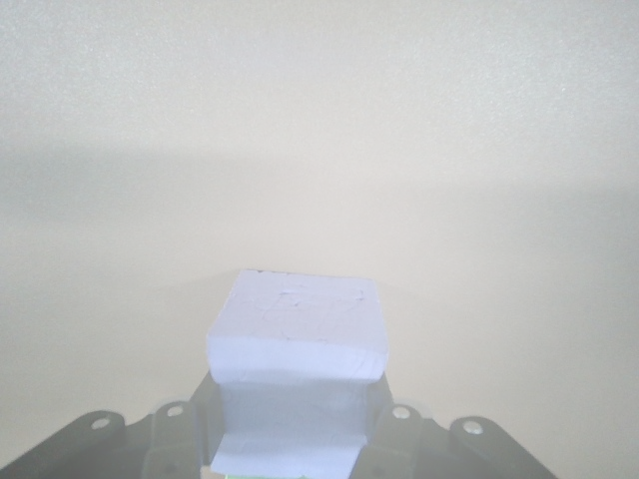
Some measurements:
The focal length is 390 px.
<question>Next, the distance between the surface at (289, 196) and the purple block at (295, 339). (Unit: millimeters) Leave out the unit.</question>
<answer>68</answer>
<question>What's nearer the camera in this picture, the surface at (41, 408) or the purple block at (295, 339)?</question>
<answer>purple block at (295, 339)</answer>
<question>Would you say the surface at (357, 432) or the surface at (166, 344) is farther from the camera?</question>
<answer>surface at (166, 344)</answer>
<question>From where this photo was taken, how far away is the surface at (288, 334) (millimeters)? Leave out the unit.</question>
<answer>126</answer>
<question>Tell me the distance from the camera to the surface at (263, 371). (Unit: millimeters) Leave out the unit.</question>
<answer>126</answer>
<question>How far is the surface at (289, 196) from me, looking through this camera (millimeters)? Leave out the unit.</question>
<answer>168</answer>
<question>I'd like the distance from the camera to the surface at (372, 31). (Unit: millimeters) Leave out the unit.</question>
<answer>149</answer>
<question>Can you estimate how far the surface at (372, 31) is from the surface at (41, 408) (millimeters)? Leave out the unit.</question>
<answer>244</answer>
